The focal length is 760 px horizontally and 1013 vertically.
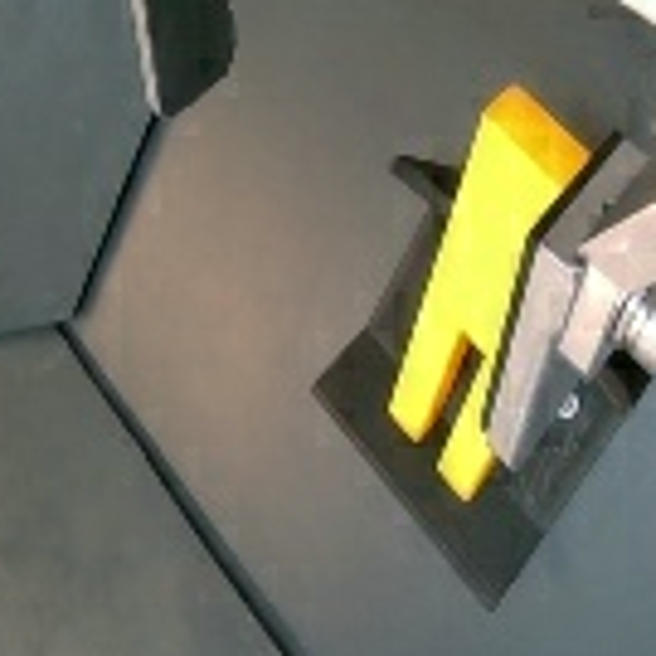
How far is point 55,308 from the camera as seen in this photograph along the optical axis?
50.3cm

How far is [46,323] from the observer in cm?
50.5

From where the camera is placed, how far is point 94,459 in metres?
0.480

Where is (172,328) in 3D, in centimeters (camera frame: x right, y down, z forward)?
(-9.8, 0.0, 47.3)

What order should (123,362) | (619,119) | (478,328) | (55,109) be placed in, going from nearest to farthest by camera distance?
(478,328)
(619,119)
(55,109)
(123,362)

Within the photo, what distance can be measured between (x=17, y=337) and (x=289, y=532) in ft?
0.720

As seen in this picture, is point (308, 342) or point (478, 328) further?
point (308, 342)

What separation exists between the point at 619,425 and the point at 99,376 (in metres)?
0.332

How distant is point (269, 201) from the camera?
435 millimetres

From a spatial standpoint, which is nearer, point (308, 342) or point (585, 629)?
point (585, 629)

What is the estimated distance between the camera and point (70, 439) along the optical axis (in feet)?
1.589

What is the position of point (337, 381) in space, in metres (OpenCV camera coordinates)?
(0.005, 0.021, 0.388)

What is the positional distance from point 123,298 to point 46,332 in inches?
2.64

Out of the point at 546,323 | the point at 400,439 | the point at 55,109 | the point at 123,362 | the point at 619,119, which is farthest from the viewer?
the point at 123,362

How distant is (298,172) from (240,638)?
20.7 centimetres

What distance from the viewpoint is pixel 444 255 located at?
30.6 centimetres

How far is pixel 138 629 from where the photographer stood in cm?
44.1

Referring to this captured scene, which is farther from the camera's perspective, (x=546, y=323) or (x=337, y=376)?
(x=337, y=376)

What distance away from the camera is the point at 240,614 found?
0.447 meters

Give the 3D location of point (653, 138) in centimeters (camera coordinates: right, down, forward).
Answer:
(14.4, -6.3, 34.1)

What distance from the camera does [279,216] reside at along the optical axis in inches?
17.00

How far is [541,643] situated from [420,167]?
189 mm

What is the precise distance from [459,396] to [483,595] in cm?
7.4
